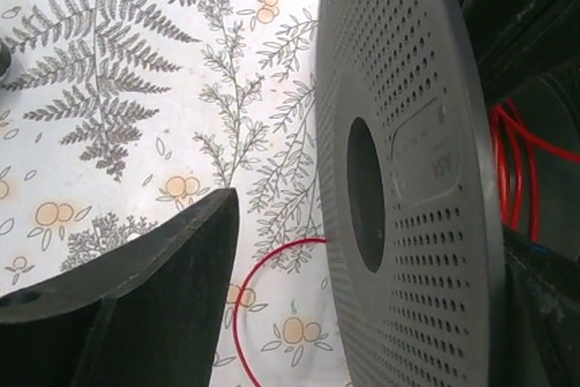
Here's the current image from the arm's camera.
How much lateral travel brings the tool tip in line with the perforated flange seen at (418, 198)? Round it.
2cm to the right.

